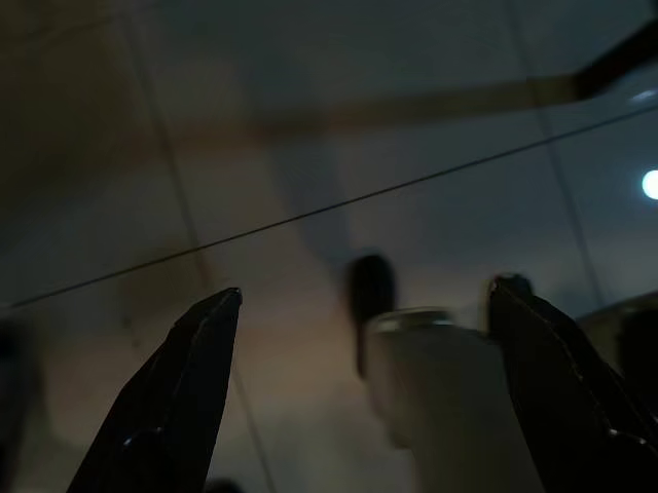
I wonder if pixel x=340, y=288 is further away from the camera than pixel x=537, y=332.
Yes
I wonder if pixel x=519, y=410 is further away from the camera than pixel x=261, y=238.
No
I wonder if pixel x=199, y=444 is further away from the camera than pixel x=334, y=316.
No
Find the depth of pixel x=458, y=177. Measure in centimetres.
61.8cm
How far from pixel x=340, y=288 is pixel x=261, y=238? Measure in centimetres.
13.4cm
